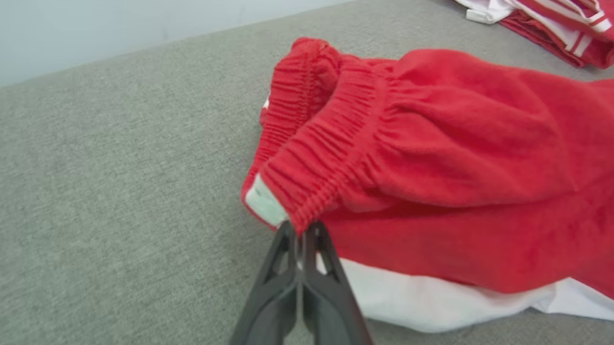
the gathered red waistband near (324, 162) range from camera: 10.2 centimeters
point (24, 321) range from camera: 12.7 centimeters
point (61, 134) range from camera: 19.6 centimeters
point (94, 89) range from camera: 23.2 centimeters
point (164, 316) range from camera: 13.5 centimeters
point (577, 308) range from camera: 16.3 centimeters
